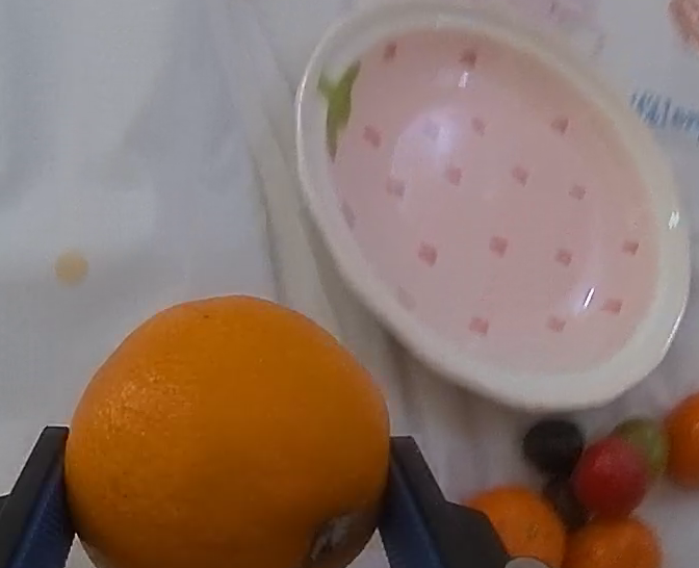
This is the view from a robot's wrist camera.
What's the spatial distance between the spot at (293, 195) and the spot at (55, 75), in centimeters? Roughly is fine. The distance is about 11 cm.
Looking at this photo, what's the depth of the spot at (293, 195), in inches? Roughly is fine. Close to 10 in.
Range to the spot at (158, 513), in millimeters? Roughly 87 mm.
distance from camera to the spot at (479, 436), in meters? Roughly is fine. 0.24 m, roughly.
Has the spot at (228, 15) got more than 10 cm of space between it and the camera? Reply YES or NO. YES
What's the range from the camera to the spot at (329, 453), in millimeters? I'd say 96 mm.
